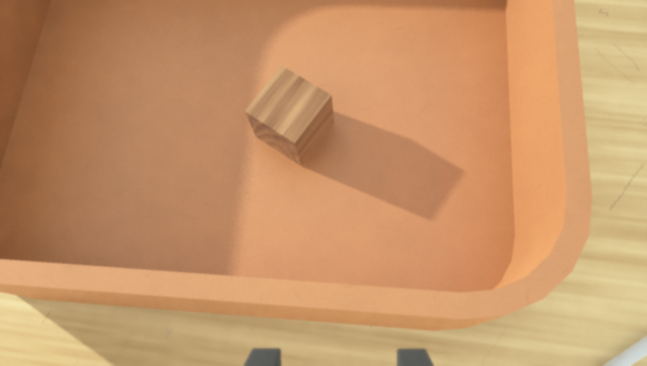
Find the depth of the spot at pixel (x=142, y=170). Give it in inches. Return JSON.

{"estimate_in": 9.0}

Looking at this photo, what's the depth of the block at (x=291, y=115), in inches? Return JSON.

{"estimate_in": 8.1}

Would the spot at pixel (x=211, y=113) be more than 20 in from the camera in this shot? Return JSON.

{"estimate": false}

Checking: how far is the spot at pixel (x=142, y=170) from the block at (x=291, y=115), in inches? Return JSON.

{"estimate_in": 2.9}

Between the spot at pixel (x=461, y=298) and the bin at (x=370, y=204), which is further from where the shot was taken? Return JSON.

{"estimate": "bin at (x=370, y=204)"}

